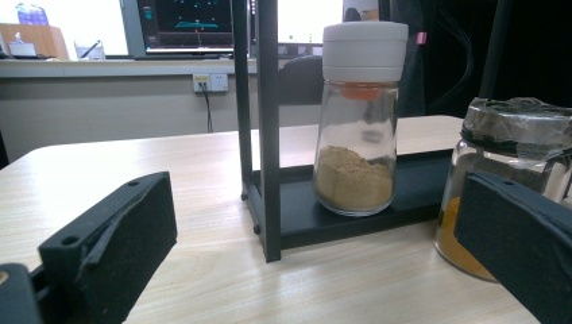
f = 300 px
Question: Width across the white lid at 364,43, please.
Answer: Somewhere near 3.5 cm.

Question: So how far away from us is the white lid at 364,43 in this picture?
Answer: 18.2 cm.

